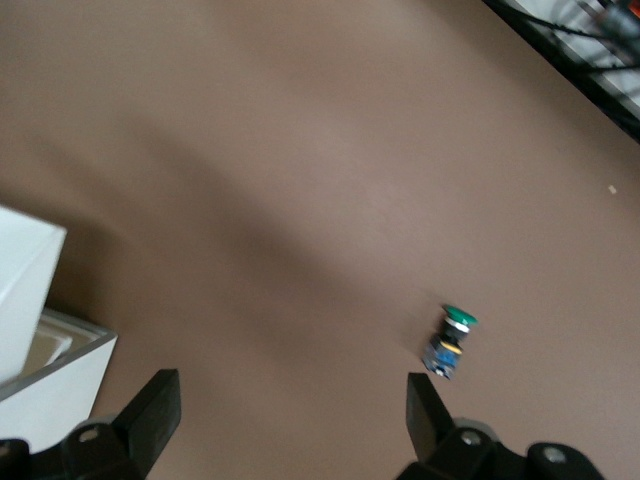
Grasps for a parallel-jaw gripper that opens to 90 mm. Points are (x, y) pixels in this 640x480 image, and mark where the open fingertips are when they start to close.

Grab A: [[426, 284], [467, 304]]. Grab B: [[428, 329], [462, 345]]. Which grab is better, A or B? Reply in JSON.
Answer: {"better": "B", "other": "slips"}

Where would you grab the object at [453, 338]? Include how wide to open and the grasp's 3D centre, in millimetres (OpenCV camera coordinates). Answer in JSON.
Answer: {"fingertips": [[427, 329], [463, 345]], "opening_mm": 48, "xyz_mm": [151, 118, 473]}

